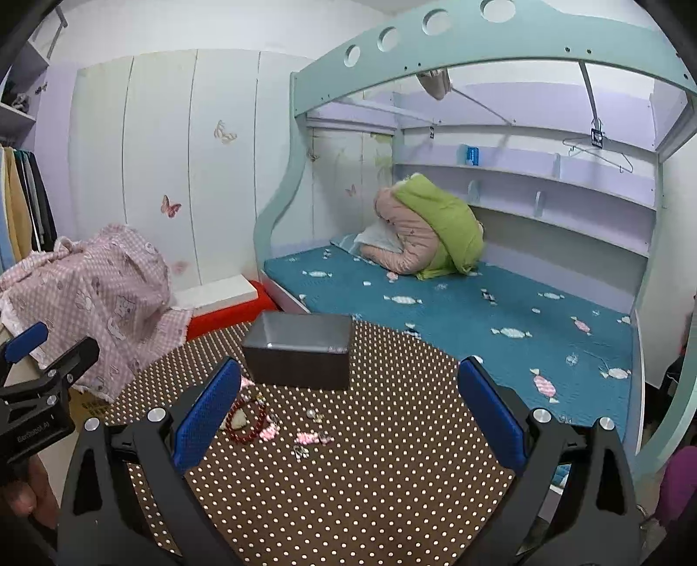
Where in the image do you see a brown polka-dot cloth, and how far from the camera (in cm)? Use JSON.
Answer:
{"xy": [392, 479], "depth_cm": 22.0}

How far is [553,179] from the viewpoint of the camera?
1033 mm

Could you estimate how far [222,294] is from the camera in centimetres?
133.1

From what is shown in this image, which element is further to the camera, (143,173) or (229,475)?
(143,173)

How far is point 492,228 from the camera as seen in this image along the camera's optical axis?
5.012 ft

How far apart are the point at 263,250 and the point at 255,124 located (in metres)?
0.799

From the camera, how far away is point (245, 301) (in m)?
1.344

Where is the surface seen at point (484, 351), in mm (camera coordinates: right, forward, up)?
(469, 825, -234)

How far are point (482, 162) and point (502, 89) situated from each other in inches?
20.98

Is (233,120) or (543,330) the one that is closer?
(543,330)

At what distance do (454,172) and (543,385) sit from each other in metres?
1.461

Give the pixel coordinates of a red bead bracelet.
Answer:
[246, 420]

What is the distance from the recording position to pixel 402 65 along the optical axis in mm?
715

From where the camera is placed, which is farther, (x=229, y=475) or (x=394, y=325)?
(x=394, y=325)

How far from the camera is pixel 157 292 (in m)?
1.027

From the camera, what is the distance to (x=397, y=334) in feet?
1.535

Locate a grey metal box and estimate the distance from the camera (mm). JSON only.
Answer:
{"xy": [301, 355], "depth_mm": 325}

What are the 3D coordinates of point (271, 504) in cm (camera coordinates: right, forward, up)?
(-7.5, 18.8, -21.5)

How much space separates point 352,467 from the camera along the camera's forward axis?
0.773 ft

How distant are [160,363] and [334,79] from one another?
1.322m
